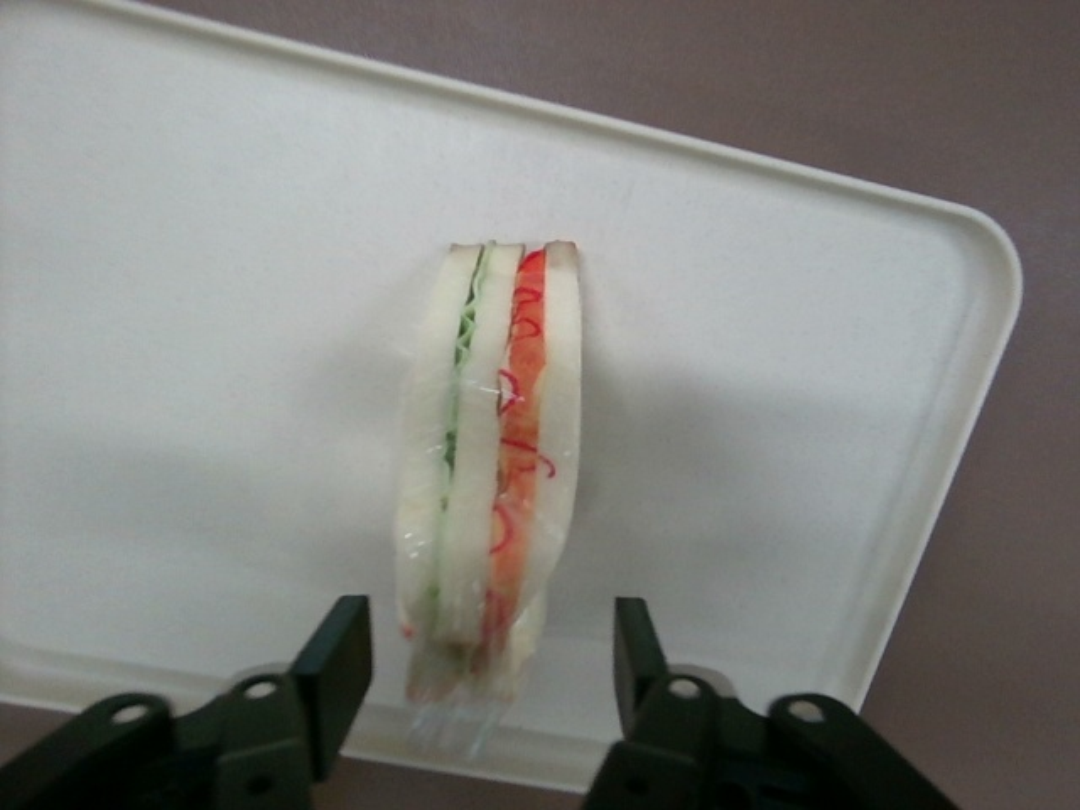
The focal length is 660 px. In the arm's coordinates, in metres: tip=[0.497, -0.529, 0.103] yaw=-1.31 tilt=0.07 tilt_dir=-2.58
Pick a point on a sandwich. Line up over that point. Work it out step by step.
Sandwich: at (493, 454)
Spot straight below the gripper: (497, 602)
Error right in the image ≈ -0.001 m
Error up in the image ≈ 0.035 m
Image right, in the arm's axes = (cos(yaw), sin(yaw)) = (cos(-1.31), sin(-1.31)) = (0.258, -0.966)
Image up, in the arm's axes = (-sin(yaw), cos(yaw)) = (0.966, 0.258)
Move = error right * image right + error up * image up = -0.001 * (0.258, -0.966) + 0.035 * (0.966, 0.258) = (0.034, 0.010) m
New position = tip + move = (0.497, -0.529) + (0.034, 0.010) = (0.531, -0.519) m
Distance to move = sqrt(0.034^2 + 0.010^2) = 0.035 m
Lined up before moving (within 0.02 m)? 0.035 >= 0.02, so no
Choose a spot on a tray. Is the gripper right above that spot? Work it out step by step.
Tray: at (205, 336)
Spot straight below the gripper: (497, 602)
Error right in the image ≈ -0.110 m
Error up in the image ≈ 0.062 m
Image right, in the arm's axes = (cos(yaw), sin(yaw)) = (cos(-1.31), sin(-1.31)) = (0.258, -0.966)
Image up, in the arm's axes = (-sin(yaw), cos(yaw)) = (0.966, 0.258)
Move = error right * image right + error up * image up = -0.110 * (0.258, -0.966) + 0.062 * (0.966, 0.258) = (0.032, 0.122) m
New position = tip + move = (0.497, -0.529) + (0.032, 0.122) = (0.529, -0.407) m
Distance to move = sqrt(0.032^2 + 0.122^2) = 0.126 m
Lined up (within 0.02 m)? 0.126 >= 0.02, so no
